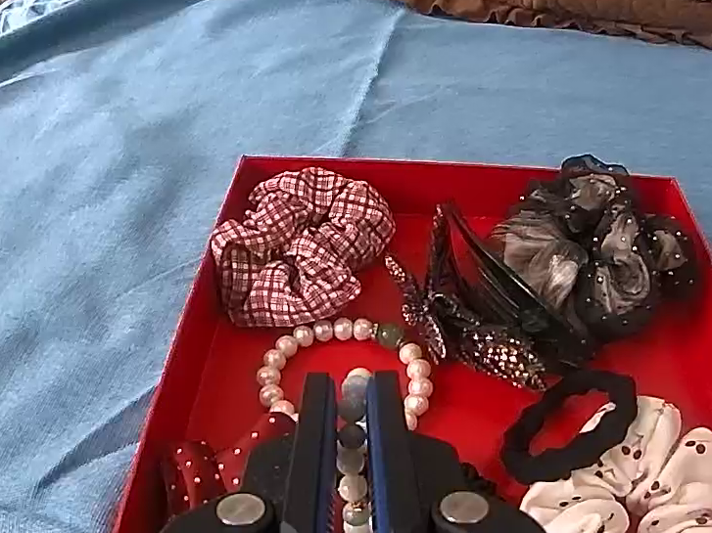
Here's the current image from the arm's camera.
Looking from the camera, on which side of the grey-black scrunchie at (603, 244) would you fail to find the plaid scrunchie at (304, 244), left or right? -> right
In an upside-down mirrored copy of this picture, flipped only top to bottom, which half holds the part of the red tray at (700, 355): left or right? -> right
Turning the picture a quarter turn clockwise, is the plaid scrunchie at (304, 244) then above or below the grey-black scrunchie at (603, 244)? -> above
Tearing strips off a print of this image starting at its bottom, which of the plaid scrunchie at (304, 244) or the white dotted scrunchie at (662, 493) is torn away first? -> the white dotted scrunchie
